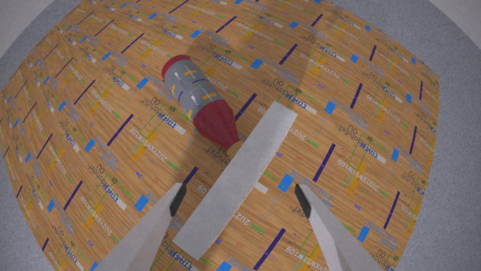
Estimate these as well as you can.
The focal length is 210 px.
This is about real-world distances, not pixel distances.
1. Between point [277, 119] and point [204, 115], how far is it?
121 mm
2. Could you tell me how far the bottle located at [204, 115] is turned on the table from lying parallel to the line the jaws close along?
53°
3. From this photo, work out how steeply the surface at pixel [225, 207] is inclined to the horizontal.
0°
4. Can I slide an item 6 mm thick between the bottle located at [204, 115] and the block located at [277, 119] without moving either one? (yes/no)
Yes
